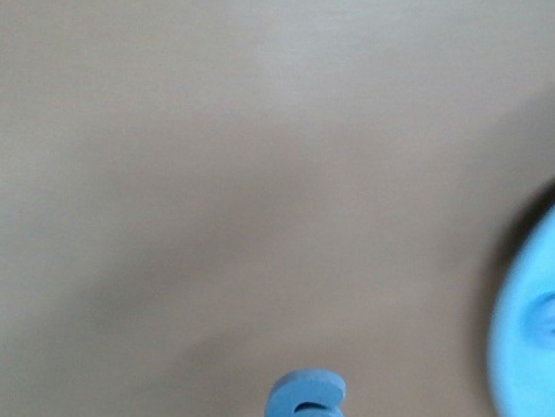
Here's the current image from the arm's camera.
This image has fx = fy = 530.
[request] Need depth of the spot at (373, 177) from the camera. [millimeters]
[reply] 246
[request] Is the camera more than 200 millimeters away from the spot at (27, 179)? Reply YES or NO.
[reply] YES.
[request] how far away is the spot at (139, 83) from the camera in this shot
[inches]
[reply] 9.4
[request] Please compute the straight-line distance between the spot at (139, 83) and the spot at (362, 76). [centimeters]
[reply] 9.6
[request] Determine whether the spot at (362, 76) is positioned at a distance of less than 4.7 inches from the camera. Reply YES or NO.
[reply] NO.
